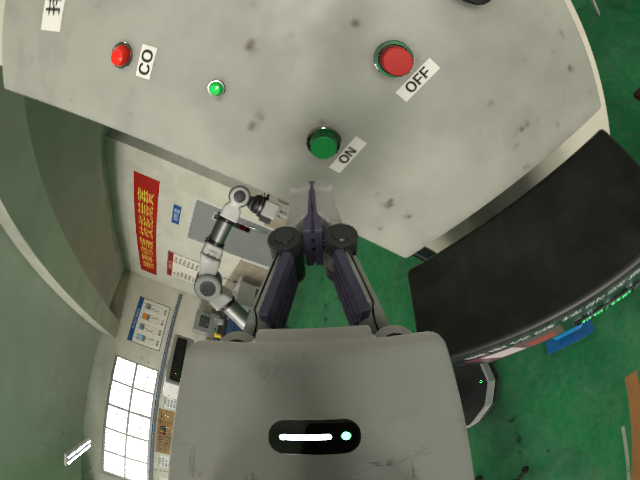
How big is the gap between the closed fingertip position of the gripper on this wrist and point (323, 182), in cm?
1.7

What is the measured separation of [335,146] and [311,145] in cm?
1.9

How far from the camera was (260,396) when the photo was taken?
0.147 feet

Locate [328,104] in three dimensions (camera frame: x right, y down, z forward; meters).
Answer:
(0.007, -0.104, 0.166)

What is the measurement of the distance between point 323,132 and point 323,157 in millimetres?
21

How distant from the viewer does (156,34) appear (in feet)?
0.345

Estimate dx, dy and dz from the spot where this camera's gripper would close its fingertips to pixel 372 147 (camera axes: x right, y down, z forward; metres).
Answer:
(0.049, -0.064, 0.060)

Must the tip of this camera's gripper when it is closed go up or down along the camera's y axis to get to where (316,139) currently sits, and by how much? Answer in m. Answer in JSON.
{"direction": "up", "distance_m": 0.063}

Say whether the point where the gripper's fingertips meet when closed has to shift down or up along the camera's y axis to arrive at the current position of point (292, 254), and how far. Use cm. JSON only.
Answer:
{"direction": "down", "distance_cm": 2.2}

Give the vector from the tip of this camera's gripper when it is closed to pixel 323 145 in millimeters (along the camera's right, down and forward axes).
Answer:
(7, -59, 47)

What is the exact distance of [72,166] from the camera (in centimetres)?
156.0

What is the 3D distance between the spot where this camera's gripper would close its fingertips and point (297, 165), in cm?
9.6

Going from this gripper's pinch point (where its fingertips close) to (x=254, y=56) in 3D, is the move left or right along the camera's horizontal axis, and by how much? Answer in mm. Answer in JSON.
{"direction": "left", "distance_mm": 43}

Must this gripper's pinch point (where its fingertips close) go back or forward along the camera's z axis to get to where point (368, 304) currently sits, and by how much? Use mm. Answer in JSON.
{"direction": "back", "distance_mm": 58}

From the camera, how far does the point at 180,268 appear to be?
441.2cm

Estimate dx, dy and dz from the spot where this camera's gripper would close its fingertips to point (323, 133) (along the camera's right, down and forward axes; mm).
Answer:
(7, -69, 45)

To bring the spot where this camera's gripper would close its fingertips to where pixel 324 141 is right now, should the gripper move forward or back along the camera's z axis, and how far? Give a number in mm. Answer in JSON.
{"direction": "forward", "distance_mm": 44}

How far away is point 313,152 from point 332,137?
0.020 m

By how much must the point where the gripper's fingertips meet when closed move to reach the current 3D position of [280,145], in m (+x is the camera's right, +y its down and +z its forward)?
(-0.030, -0.066, 0.061)

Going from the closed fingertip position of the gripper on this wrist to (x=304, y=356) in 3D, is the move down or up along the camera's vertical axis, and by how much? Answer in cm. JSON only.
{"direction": "down", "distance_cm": 4.3}
